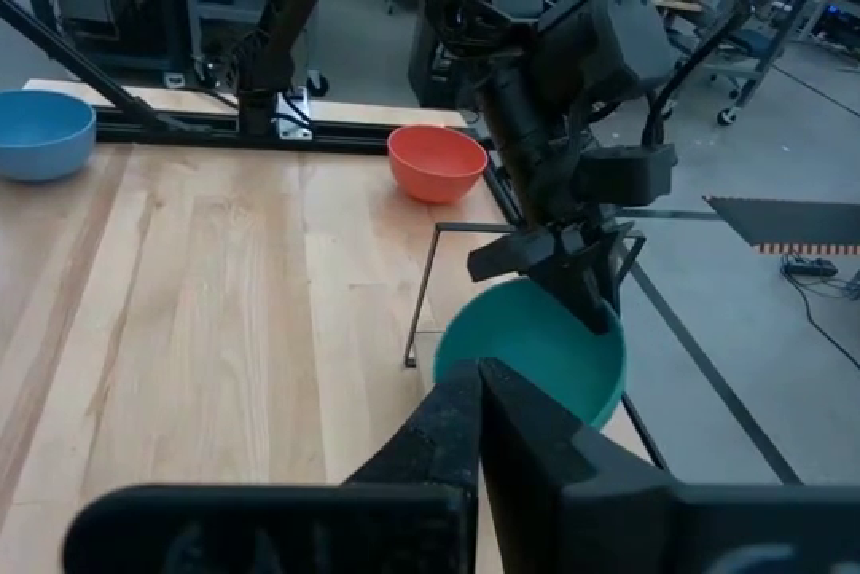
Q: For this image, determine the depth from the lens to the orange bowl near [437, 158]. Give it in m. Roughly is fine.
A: 0.80
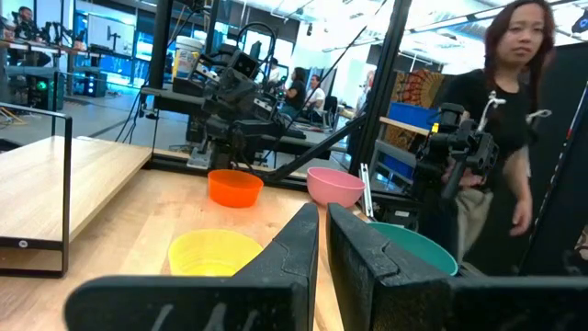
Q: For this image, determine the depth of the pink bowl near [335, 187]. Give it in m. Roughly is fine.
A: 0.66
